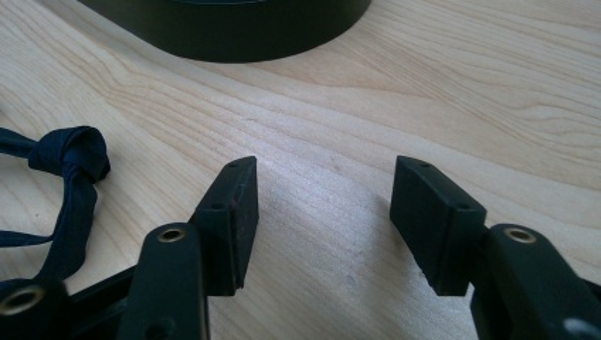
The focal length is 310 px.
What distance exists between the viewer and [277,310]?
94 millimetres

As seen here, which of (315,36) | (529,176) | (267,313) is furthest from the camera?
(315,36)

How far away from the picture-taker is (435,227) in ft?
0.24

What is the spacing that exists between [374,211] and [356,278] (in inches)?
0.96

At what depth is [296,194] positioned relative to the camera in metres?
0.11

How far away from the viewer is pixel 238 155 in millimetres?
121

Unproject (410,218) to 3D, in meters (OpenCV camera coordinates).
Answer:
(0.031, 0.013, 0.085)

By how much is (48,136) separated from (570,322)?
0.14 m

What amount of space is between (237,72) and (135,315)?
4.65 inches

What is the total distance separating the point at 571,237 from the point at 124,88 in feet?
0.61

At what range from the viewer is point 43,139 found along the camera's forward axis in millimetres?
102

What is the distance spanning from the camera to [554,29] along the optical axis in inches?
6.22

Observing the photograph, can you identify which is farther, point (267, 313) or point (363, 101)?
point (363, 101)

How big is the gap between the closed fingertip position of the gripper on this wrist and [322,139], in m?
0.02

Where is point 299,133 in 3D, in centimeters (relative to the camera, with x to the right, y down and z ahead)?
(0.0, -1.5, 12.6)

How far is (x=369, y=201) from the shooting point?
11.1 cm

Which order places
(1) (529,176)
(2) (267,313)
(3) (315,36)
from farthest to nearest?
(3) (315,36) > (1) (529,176) > (2) (267,313)

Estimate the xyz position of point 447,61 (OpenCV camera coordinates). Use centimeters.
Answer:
(7.1, -5.2, 14.6)

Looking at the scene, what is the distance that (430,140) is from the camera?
0.12 metres

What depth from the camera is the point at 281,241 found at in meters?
0.10

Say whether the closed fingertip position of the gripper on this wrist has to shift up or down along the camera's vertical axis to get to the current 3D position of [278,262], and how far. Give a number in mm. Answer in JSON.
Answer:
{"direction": "down", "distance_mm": 22}

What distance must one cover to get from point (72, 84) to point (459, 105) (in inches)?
6.89

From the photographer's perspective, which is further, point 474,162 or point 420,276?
point 474,162

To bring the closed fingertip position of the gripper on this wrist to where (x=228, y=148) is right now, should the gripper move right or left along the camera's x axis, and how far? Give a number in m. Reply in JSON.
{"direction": "left", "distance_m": 0.037}

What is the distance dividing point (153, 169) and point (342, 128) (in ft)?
0.25

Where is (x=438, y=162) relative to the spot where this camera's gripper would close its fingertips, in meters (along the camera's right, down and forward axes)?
(0.045, -0.012, 0.007)

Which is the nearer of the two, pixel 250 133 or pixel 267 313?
pixel 267 313
